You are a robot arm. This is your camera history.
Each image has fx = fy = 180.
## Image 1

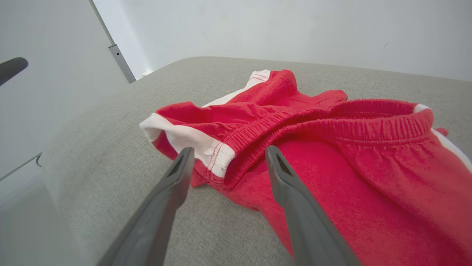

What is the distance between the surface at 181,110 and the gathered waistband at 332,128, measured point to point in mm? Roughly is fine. Looks like 138mm.
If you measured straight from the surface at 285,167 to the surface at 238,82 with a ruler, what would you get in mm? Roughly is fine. Around 297mm, point to point.
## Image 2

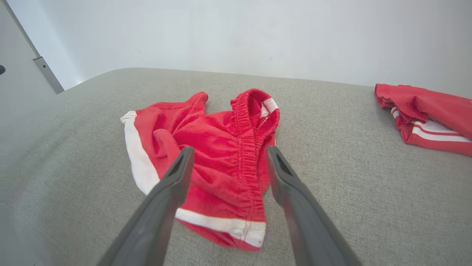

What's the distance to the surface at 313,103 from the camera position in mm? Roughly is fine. Its depth is about 323mm.
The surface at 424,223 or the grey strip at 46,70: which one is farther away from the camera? Looks like the grey strip at 46,70.
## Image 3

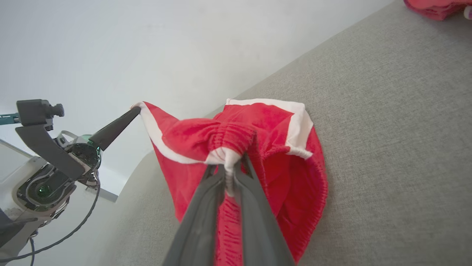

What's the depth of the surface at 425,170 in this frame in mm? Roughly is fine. About 116mm from the camera.
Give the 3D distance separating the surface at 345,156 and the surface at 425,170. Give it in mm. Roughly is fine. approx 53mm
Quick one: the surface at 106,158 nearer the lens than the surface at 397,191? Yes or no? No.
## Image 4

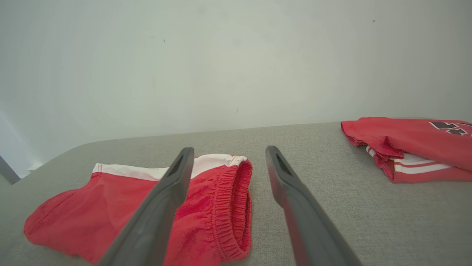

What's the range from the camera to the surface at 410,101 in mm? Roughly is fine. The surface at 410,101 sits about 504mm away.
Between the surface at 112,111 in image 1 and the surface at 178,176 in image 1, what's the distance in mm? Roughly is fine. ~412mm
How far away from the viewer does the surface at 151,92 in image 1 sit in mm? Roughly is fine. It's about 433mm away.
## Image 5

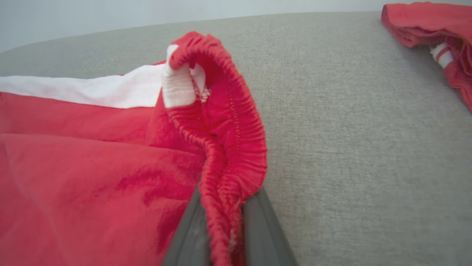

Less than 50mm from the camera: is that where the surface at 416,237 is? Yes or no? No.
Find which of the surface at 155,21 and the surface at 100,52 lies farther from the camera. The surface at 155,21 is the farther one.
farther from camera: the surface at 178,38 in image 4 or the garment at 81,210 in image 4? The surface at 178,38 in image 4 is further.
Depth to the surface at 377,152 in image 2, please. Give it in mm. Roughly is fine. It's about 228mm away.
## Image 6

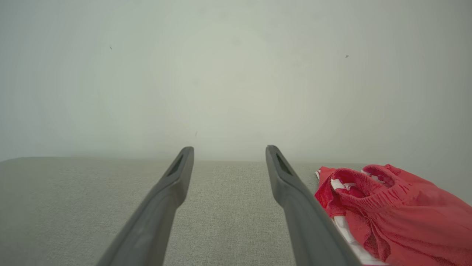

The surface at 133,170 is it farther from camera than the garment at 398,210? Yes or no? Yes.
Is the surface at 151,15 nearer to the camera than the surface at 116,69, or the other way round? It looks like the surface at 151,15 is nearer.
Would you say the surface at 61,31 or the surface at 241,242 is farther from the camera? I'd go with the surface at 61,31.
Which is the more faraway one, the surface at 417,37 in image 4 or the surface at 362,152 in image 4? The surface at 417,37 in image 4 lies farther out.
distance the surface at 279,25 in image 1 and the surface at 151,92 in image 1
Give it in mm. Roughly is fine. They're about 409mm apart.
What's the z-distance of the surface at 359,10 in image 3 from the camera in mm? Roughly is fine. I'd estimate 390mm.
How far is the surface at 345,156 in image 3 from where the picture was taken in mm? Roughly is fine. About 158mm.
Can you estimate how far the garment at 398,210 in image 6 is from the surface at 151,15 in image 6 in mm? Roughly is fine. They're about 572mm apart.
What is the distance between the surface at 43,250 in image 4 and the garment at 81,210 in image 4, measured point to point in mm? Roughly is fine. My estimate is 70mm.
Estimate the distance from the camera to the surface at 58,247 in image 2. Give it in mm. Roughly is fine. About 185mm.
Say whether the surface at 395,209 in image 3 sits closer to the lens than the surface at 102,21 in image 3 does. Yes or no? Yes.
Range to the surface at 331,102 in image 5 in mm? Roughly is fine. Its depth is about 139mm.
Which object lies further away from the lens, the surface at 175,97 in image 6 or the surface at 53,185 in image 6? The surface at 175,97 in image 6, I'd say.
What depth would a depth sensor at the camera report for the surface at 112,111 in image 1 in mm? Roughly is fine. Roughly 403mm from the viewpoint.
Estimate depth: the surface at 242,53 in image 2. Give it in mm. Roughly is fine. Depth: 611mm.
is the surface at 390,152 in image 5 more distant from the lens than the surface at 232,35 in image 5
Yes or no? No.
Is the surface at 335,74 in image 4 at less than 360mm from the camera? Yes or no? No.
